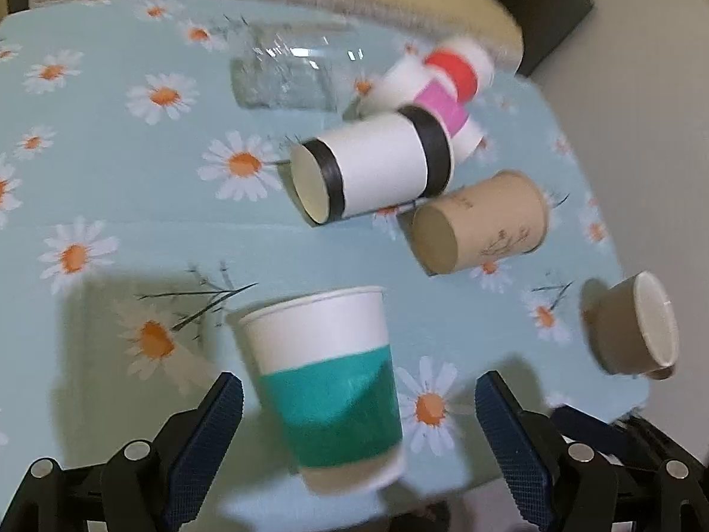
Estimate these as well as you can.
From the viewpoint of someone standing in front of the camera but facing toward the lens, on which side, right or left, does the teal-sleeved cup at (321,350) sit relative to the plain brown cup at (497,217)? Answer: right
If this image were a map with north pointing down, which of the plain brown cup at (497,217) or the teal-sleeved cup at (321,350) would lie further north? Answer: the teal-sleeved cup
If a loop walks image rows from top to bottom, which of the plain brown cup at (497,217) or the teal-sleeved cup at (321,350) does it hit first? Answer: the plain brown cup
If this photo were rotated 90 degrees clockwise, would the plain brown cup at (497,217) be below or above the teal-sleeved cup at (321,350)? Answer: below
